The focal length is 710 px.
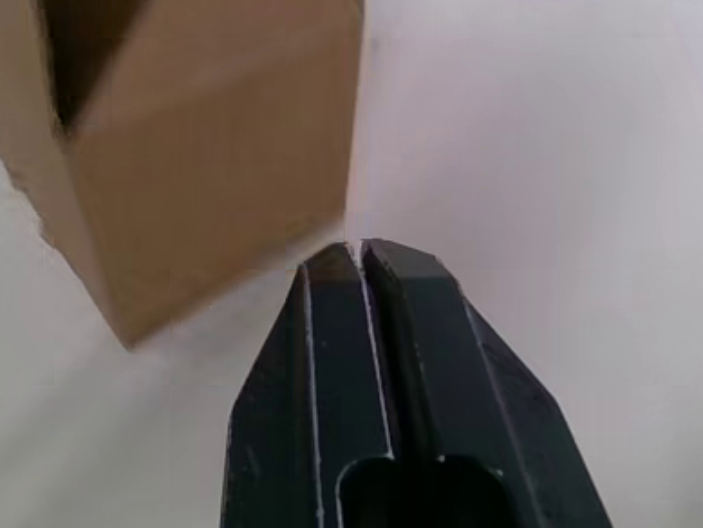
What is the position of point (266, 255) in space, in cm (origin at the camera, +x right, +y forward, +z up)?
(-2.0, 16.9, 0.2)

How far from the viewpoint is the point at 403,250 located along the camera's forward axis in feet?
0.292

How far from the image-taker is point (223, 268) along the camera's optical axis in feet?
0.533

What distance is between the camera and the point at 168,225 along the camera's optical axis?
141 mm

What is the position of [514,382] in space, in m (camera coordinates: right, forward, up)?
(0.015, 0.070, -0.011)

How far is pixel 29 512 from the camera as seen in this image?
137 mm

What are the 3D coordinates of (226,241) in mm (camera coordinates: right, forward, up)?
(-28, 157, 5)

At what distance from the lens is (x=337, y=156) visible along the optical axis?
16.5 centimetres

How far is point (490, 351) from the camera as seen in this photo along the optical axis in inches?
2.82

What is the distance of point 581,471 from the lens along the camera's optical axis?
0.064 m

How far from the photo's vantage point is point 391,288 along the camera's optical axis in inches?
3.06

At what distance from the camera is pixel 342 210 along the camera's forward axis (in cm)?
17.8
